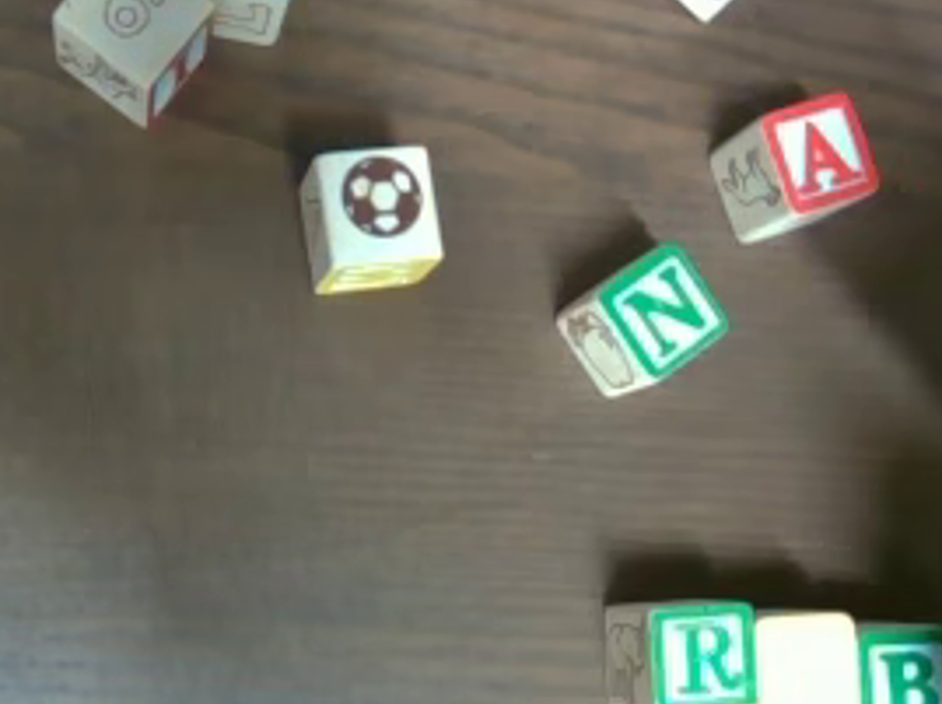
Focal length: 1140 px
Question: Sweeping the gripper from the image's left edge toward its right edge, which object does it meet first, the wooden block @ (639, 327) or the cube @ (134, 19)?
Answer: the cube

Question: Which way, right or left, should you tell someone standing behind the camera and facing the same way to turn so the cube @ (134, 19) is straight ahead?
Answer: left

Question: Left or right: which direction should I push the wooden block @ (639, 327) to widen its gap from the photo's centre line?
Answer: right

